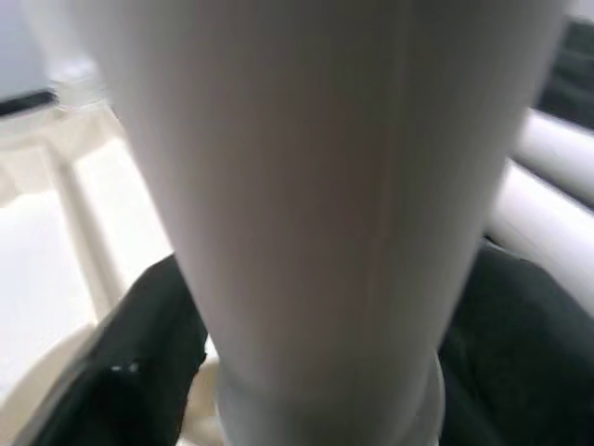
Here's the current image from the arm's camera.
**Question:** In terms of depth, which comes first from the camera: the point at 96,201 or the point at 258,417?
a) the point at 258,417
b) the point at 96,201
**Answer:** a)

**Question:** Which one's further back, the point at 421,156 or the point at 67,195?
a) the point at 67,195
b) the point at 421,156
**Answer:** a)

**Question:** Determine the distance from the point at 96,201 to the point at 67,195. A rough figure will do.
**Answer:** 2 centimeters.

**Question:** Which is farther away in this picture, the point at 382,88 or the point at 65,105?
a) the point at 65,105
b) the point at 382,88
**Answer:** a)

